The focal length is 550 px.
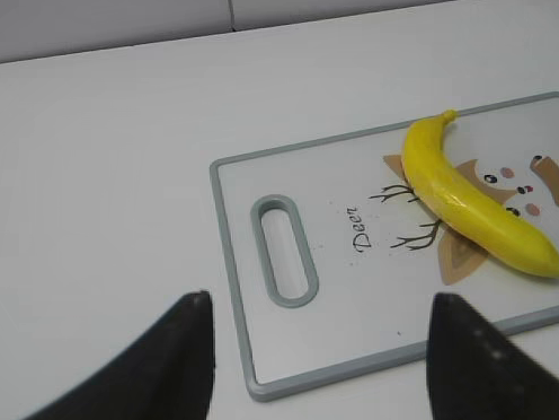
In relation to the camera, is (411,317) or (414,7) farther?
(414,7)

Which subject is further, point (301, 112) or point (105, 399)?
point (301, 112)

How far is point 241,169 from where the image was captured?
1.695ft

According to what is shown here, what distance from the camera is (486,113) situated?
21.25 inches

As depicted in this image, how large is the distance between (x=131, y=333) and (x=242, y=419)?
0.108 metres

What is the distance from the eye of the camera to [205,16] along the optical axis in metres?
0.656

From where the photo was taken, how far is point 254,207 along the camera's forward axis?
0.483 meters

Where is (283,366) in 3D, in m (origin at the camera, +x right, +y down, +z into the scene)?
(0.003, 0.109, 0.393)

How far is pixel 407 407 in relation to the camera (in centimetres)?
37.4

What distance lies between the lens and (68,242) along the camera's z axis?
483 millimetres

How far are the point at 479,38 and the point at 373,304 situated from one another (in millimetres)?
380

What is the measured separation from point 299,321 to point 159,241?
14.3 cm

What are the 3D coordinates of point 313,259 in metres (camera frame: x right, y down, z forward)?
(0.028, 0.040, 0.447)

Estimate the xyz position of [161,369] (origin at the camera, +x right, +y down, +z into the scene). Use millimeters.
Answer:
(-18, 25, 88)

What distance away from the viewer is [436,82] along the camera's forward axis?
0.583 metres

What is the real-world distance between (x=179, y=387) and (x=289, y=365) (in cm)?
30.7

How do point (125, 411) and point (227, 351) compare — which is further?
point (227, 351)

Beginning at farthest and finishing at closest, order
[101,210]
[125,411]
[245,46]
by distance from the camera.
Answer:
[245,46] > [101,210] > [125,411]

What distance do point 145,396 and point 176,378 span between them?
1.4 cm

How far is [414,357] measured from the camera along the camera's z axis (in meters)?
0.391

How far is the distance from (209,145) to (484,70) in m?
0.310

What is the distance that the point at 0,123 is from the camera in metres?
0.587

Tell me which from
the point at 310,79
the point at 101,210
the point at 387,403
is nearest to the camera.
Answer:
the point at 387,403
